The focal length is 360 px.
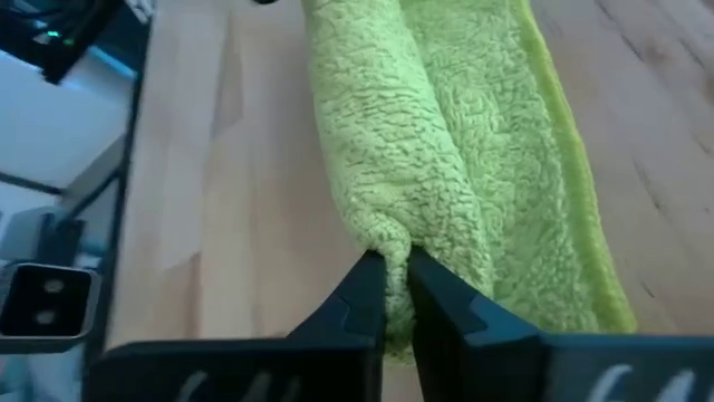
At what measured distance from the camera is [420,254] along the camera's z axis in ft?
0.324

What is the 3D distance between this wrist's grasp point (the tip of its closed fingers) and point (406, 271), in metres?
0.016

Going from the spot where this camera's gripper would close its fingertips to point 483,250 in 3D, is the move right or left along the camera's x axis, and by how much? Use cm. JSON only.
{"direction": "right", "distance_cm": 2.5}

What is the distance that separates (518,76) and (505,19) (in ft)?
0.076

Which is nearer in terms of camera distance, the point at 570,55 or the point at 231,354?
the point at 231,354

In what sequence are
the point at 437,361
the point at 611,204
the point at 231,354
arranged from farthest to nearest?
1. the point at 611,204
2. the point at 437,361
3. the point at 231,354

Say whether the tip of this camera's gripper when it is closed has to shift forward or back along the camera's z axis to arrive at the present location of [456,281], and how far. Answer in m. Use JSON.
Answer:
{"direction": "back", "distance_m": 0.028}

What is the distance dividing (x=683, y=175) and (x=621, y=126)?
1.9 cm

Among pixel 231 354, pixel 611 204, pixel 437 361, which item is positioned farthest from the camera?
pixel 611 204

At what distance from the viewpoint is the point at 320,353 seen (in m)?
0.035

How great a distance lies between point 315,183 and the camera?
0.153m

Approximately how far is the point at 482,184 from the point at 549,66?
0.041 meters

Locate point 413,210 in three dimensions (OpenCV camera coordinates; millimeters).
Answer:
(15, 2, 100)

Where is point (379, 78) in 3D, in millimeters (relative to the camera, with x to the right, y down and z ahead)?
(6, -38, 112)

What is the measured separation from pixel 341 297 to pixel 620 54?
10.2 cm

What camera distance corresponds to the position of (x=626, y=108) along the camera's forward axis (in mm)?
96

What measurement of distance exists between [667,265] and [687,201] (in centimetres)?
1.6

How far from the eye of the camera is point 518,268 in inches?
3.92

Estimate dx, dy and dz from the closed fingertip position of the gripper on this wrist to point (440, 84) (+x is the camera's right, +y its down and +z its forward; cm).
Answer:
(1.8, -6.1, 2.0)

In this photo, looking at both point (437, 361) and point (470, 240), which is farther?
point (470, 240)

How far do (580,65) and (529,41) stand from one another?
0.018 m

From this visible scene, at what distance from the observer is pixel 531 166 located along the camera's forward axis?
0.105 meters

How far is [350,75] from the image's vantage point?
115mm

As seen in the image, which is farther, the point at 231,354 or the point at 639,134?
the point at 639,134

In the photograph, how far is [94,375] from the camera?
3.6 cm

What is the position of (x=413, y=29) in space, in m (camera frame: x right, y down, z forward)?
(0.022, -0.069, 0.143)

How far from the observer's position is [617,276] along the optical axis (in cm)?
8.7
